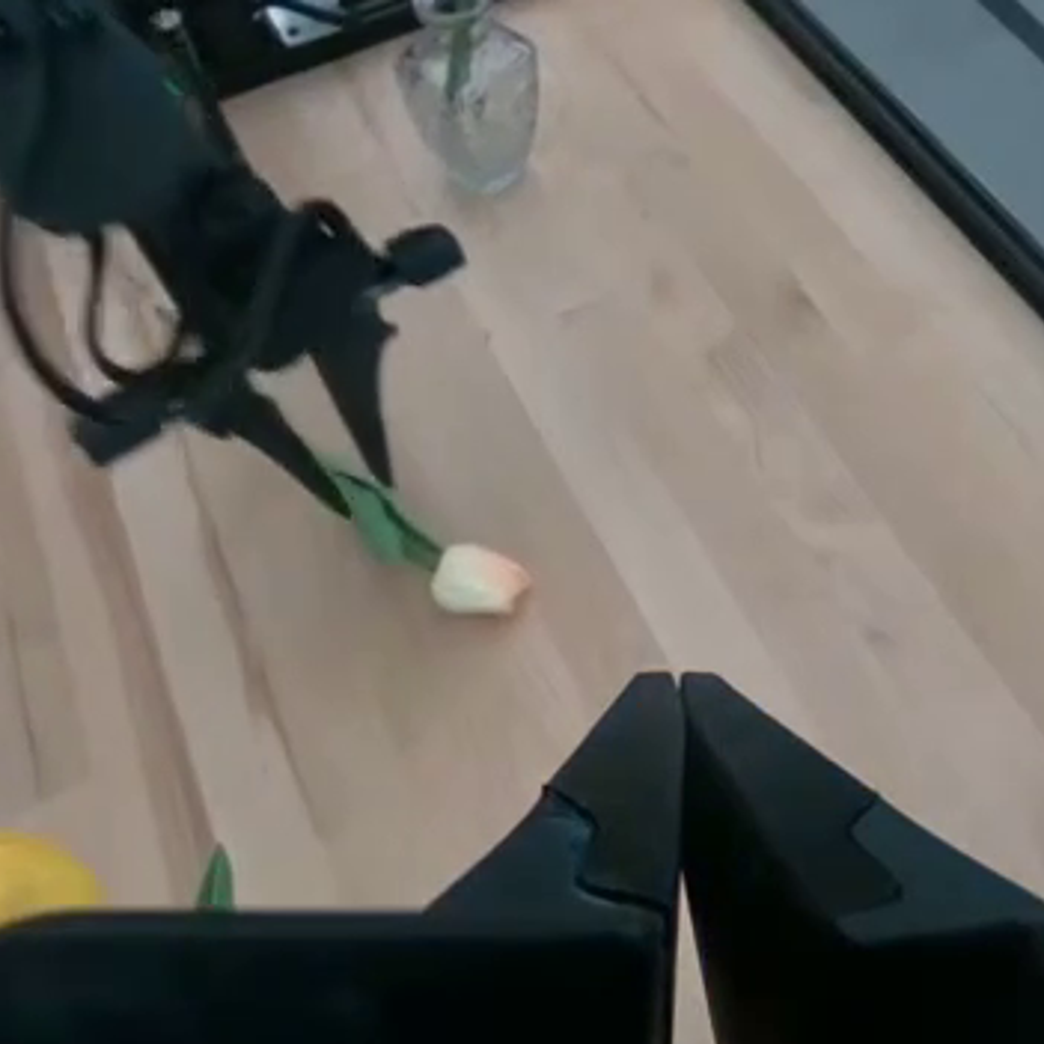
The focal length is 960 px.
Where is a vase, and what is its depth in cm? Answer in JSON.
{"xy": [465, 63], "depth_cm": 57.3}
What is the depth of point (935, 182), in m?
0.613
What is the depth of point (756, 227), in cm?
62.0
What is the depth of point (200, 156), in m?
0.368
